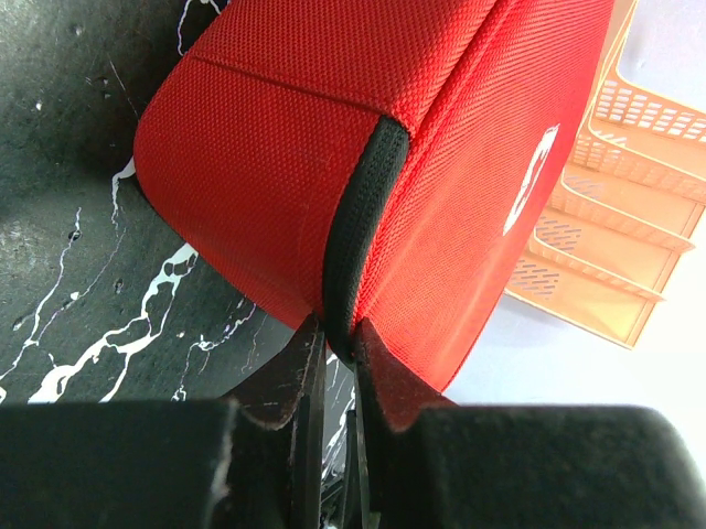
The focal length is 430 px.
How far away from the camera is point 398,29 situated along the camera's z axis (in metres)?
0.104

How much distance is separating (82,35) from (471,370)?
841 mm

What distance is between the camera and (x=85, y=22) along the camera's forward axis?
0.117m

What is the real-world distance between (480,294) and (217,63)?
18.9 centimetres

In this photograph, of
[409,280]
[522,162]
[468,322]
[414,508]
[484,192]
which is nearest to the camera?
[414,508]

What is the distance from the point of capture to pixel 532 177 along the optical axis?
0.225 m

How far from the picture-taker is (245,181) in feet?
0.378

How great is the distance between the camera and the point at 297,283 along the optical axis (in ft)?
0.400

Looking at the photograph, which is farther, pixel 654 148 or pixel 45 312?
pixel 654 148

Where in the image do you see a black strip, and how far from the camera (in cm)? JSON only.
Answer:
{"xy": [359, 220], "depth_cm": 10.3}

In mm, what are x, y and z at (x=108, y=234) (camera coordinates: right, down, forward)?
(-82, -12, 149)

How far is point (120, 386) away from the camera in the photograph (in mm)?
183

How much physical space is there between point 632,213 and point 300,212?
2.395 ft

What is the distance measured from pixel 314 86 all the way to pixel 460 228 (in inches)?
3.36

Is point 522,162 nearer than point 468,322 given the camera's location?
Yes

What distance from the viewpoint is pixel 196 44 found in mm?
132

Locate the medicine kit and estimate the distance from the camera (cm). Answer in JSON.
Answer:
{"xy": [287, 143], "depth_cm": 10.9}

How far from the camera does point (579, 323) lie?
62.9 centimetres

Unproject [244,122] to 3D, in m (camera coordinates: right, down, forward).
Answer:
(-0.027, -0.039, 0.115)
